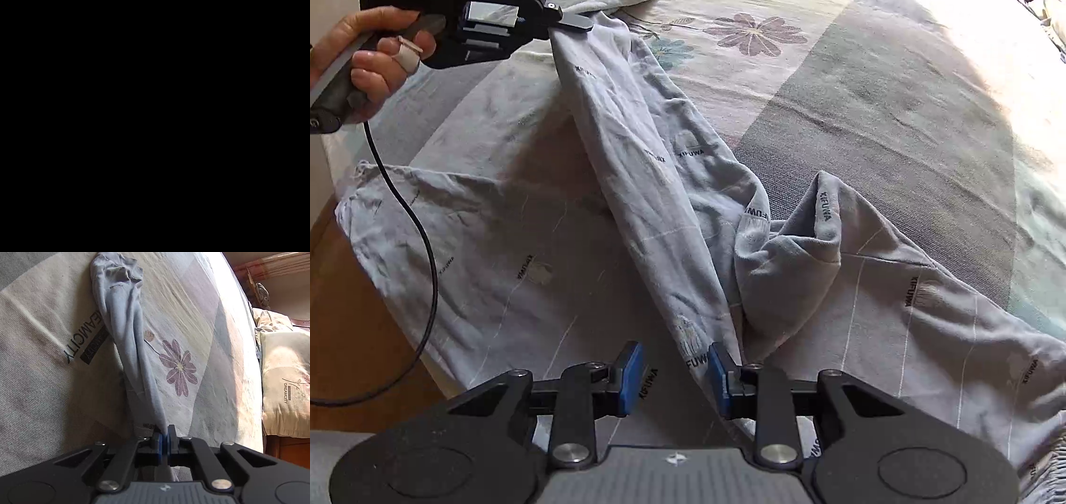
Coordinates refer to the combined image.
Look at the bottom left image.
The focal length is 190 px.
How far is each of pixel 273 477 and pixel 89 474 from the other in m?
0.07

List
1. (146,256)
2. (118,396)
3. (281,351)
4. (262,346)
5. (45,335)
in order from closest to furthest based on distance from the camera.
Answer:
(45,335) < (118,396) < (146,256) < (281,351) < (262,346)

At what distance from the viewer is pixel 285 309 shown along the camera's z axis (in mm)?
1683

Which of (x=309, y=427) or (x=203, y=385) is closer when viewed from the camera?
(x=203, y=385)

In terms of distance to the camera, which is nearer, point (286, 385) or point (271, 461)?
point (271, 461)

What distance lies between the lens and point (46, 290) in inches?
6.76

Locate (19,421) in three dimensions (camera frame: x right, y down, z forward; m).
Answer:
(-0.122, 0.037, 0.136)

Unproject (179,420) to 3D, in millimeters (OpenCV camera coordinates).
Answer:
(41, 72, 315)

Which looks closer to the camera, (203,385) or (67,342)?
(67,342)

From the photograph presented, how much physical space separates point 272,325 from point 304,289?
4.356 ft

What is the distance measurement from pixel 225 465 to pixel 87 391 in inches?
6.38

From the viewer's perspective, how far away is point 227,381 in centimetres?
50.4

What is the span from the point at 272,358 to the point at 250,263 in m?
1.53

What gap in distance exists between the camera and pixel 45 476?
59mm

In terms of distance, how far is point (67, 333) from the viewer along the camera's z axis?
0.19 meters

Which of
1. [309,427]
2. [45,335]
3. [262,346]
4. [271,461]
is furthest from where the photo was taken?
[262,346]

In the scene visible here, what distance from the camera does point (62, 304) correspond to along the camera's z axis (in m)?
0.19

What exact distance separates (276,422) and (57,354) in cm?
92.1

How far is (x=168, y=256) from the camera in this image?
39.3 centimetres

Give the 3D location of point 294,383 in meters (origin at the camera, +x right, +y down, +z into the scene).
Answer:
(0.689, 0.020, 0.768)

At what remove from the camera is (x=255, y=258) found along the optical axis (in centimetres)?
171.3

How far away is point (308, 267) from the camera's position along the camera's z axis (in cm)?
138.6

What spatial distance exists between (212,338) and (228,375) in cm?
11.9
